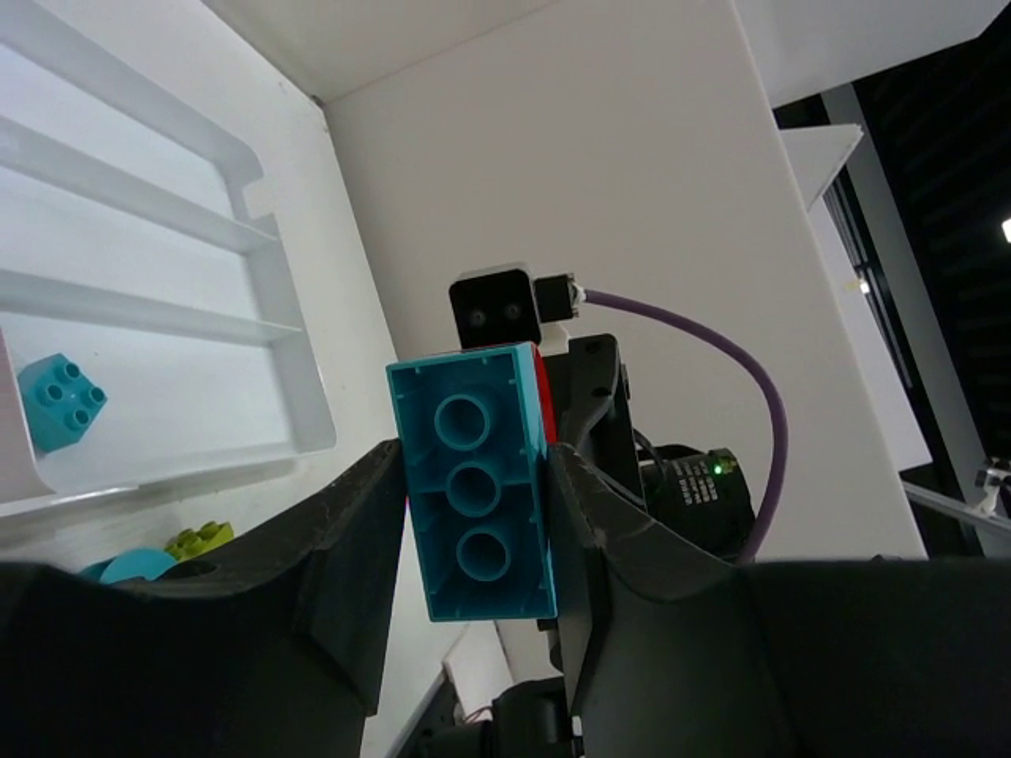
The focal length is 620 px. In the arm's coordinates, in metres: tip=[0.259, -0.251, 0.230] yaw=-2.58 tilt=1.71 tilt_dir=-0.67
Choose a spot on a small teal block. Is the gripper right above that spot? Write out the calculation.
Small teal block: at (465, 406)
Going straight down, the gripper lands at: (484, 454)
Gap right in the picture ≈ -0.012 m
Gap up in the picture ≈ 0.004 m
Picture right, in the arm's axes = (cos(yaw), sin(yaw)) = (cos(-2.58), sin(-2.58)) = (-0.846, -0.533)
Picture up, in the arm's axes = (-sin(yaw), cos(yaw)) = (0.533, -0.846)
Move = gap right × picture right + gap up × picture up = -0.012 × (-0.846, -0.533) + 0.004 × (0.533, -0.846) = (0.012, 0.003) m
Target = tip + move = (0.259, -0.251) + (0.012, 0.003) = (0.271, -0.248) m
Distance to move = √(0.012² + 0.003²) = 0.012 m
Lined up (within 0.02 m)? 0.012 < 0.02, so yes
